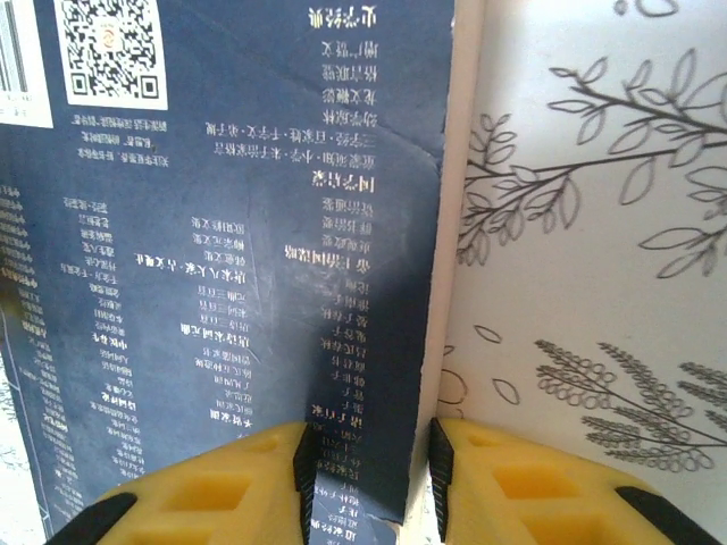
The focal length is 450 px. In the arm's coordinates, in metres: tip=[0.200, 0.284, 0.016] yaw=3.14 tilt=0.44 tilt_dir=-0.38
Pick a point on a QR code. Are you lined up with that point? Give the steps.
QR code: at (111, 51)
Where the gripper would land: (372, 441)
Gap right in the picture ~ -0.046 m
Gap up in the picture ~ 0.078 m
Picture right, in the arm's axes = (cos(yaw), sin(yaw)) = (cos(3.14), sin(3.14)) = (-1.000, 0.002)
Picture up, in the arm's axes = (-sin(yaw), cos(yaw)) = (-0.002, -1.000)
Move = gap right * picture right + gap up * picture up = -0.046 * (-1.000, 0.002) + 0.078 * (-0.002, -1.000) = (0.046, -0.078) m
New position = tip + move = (0.200, 0.284) + (0.046, -0.078) = (0.246, 0.206) m
Length of the move = sqrt(0.046**2 + (-0.078)**2) = 0.091 m
Lined up (within 0.02 m)? 0.091 >= 0.02, so no
